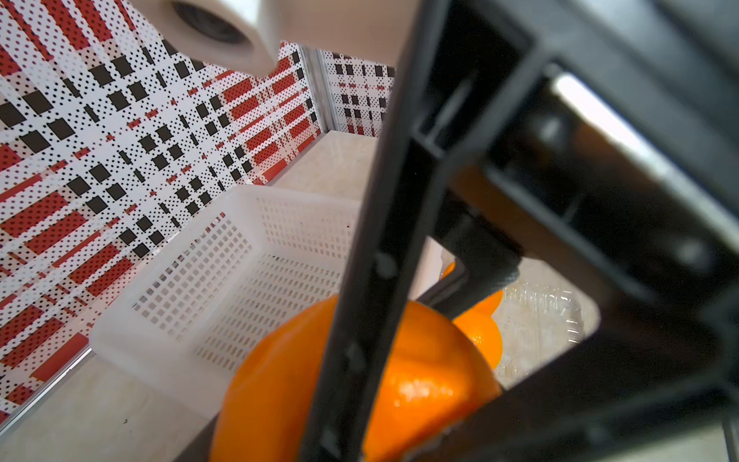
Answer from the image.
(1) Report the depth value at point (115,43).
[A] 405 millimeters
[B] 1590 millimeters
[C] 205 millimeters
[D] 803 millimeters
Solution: A
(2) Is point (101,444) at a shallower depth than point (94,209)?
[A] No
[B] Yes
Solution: B
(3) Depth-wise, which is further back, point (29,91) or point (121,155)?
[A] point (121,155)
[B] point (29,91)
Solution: A
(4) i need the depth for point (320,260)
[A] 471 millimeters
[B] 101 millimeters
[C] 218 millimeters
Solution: A
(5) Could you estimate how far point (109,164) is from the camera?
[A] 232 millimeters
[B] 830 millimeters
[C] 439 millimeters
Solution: C
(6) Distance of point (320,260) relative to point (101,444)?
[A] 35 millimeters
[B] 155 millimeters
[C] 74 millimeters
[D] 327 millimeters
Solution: D
